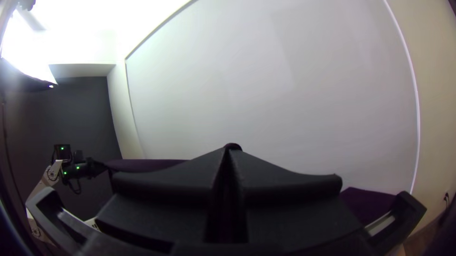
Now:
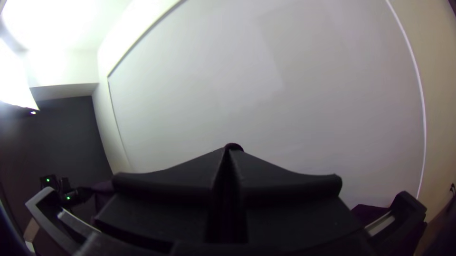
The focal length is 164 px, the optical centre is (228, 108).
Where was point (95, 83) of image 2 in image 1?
[112, 64]
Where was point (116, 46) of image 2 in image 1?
[135, 32]
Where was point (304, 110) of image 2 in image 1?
[305, 96]
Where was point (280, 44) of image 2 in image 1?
[287, 38]
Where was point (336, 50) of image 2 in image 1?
[335, 46]
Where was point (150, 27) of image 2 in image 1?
[171, 16]
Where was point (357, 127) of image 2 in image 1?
[352, 116]
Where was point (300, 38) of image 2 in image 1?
[305, 34]
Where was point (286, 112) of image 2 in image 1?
[288, 97]
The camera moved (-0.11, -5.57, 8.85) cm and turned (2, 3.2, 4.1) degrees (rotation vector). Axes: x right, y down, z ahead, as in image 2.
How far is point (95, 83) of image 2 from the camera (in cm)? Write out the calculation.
In image 1: (112, 64)
Lens distortion: too large to triangulate
Depth ≈ 122.4 cm
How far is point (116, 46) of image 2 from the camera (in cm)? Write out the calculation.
In image 1: (135, 32)
Lens distortion: too large to triangulate
Depth ≈ 103.9 cm
